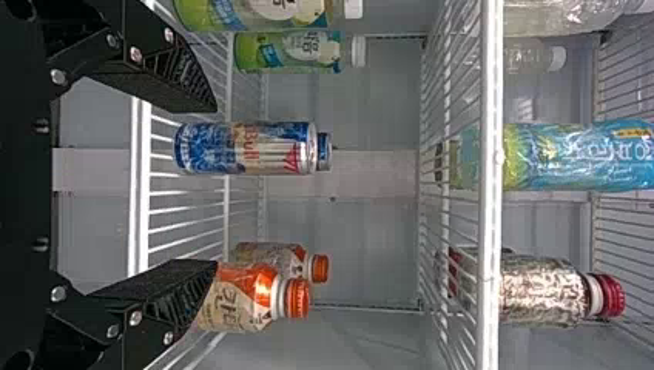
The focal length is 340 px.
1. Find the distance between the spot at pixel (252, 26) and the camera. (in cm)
32.7 centimetres
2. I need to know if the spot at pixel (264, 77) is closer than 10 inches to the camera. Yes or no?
no
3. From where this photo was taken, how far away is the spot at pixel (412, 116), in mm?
584 millimetres
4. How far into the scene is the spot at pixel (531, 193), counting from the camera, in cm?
55.7 centimetres
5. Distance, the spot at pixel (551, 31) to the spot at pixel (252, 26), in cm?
27.9 centimetres
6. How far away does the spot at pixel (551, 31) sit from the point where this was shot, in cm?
30.0 centimetres
